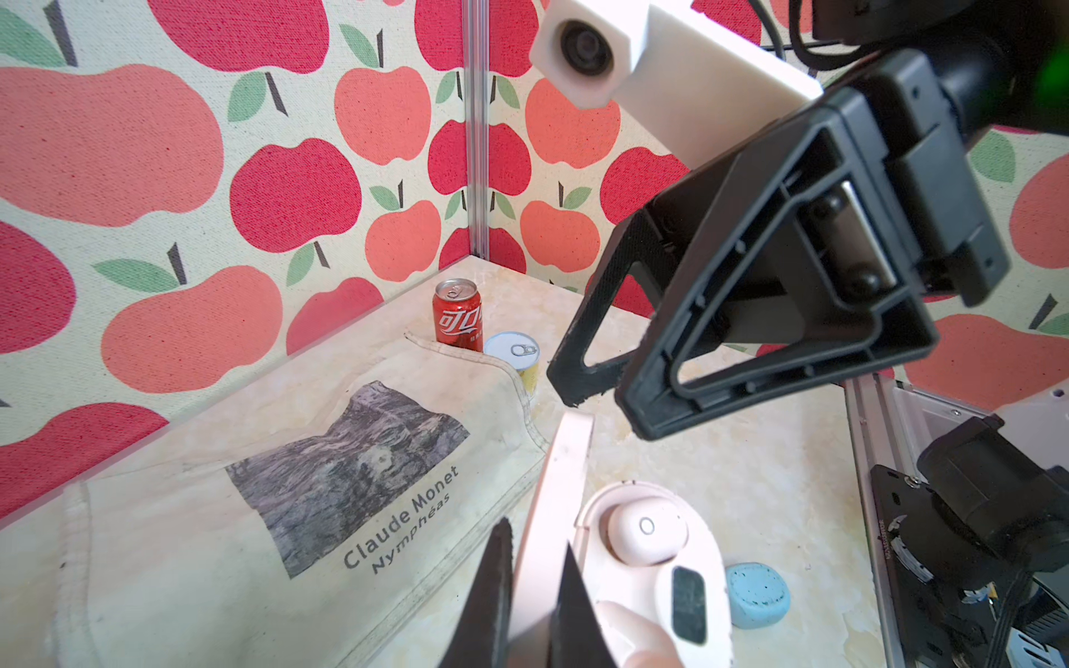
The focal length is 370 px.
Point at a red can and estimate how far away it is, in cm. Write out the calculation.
Position in the image: (458, 300)
Edge pixels: (434, 317), (481, 314)
Apparent size = sqrt((481 - 434)^2 + (317 - 314)^2) = 47 px
Actual size: about 6.0 cm
Depth = focal length * actual size / apparent size = 370 * 6.0 / 47 = 47.2 cm
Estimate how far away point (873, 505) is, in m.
0.411
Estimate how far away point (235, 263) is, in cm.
48.6
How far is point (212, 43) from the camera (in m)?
0.410
